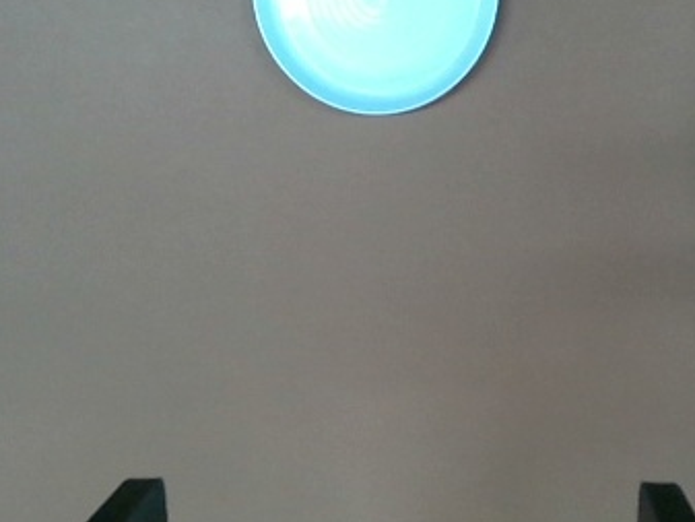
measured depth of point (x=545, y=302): 650 mm
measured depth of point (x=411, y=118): 629 mm
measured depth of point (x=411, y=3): 598 mm
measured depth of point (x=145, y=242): 692 mm
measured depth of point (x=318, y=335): 689 mm
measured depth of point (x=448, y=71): 604 mm
